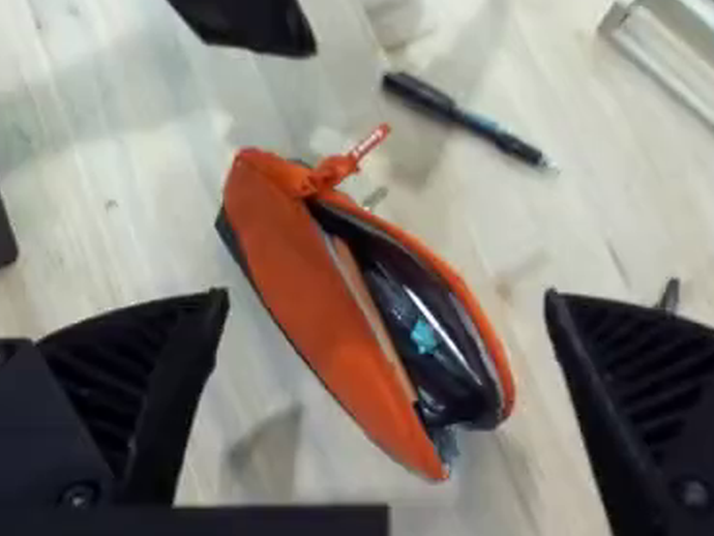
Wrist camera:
- Depth reading at point (502, 511)?
A. 21.2 centimetres
B. 101.5 centimetres
C. 46.4 centimetres
- C. 46.4 centimetres
- Looking at this photo, what's the depth of point (287, 149)?
A. 50.8 centimetres
B. 109.4 centimetres
- A. 50.8 centimetres
- what depth is point (540, 469) at
A. 22.0 centimetres
B. 10.3 centimetres
C. 47.0 centimetres
D. 100.4 centimetres
- C. 47.0 centimetres
- Tell me how far it is between point (287, 149) and point (353, 438).
A. 13.9 centimetres
B. 20.6 centimetres
- B. 20.6 centimetres
- Tell me how far it is between point (420, 2) and point (540, 469).
A. 56.0 centimetres
B. 35.1 centimetres
C. 143.0 centimetres
D. 89.5 centimetres
- B. 35.1 centimetres
